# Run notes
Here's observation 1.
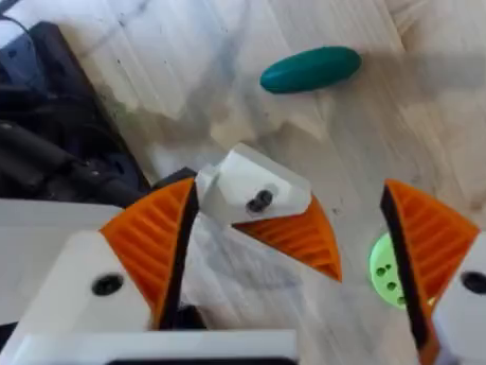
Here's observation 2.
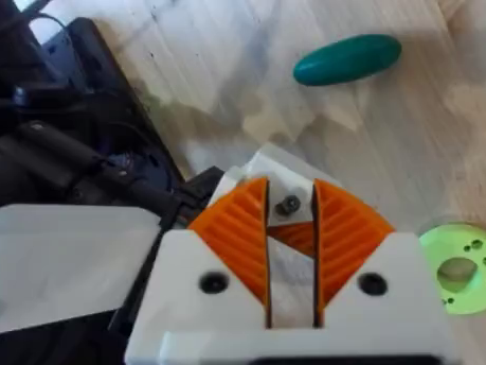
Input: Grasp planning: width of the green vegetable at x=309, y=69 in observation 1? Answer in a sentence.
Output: I'd put it at 3.3 centimetres.
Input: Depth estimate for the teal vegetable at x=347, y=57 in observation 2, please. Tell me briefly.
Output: Looks like 30.7 centimetres.
